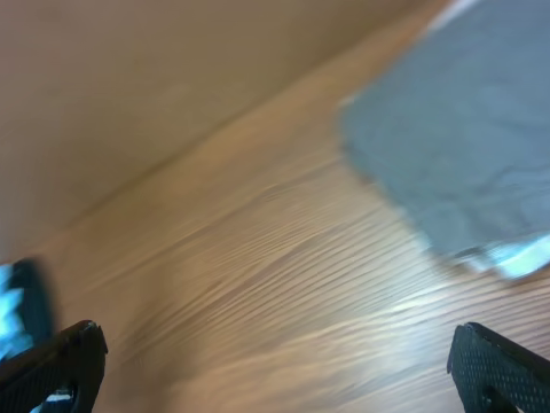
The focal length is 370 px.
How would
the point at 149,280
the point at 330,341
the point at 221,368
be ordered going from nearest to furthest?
the point at 330,341 → the point at 221,368 → the point at 149,280

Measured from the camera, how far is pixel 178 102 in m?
0.57

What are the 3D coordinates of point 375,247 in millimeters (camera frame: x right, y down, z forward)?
(131, 53, 484)

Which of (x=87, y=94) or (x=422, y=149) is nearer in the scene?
(x=422, y=149)

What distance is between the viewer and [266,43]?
0.52 metres

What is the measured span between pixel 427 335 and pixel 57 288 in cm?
70.0

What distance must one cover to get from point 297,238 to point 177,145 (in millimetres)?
285

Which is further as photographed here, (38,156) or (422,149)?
(38,156)

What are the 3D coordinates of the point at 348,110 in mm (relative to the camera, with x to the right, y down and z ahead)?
(88, -114, 442)

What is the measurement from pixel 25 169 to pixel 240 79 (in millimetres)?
365

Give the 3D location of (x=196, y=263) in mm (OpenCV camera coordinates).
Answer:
(-128, 92, 609)

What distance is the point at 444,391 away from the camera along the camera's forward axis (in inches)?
16.16

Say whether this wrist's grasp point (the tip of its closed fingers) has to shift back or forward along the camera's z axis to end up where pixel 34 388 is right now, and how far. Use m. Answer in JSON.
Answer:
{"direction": "back", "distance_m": 0.026}

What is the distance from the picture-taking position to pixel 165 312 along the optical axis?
614 millimetres

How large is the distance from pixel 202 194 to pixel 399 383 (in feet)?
1.34

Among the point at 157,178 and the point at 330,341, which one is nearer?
the point at 330,341

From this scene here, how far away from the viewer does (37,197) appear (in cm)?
66.1

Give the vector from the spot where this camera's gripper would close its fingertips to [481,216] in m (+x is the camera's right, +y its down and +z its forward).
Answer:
(0.195, -0.025, 0.252)

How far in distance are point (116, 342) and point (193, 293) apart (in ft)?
0.59

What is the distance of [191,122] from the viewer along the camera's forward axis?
2.019 ft

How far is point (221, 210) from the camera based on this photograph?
2.007 ft

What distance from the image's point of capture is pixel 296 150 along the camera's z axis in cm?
57.4

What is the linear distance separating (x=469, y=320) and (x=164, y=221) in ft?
1.63

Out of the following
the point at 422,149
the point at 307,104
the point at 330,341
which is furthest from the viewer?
the point at 307,104

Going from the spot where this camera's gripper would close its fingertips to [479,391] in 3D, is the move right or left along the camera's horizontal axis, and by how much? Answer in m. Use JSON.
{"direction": "right", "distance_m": 0.046}

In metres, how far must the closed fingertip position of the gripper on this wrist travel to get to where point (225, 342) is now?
0.49

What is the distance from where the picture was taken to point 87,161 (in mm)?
619
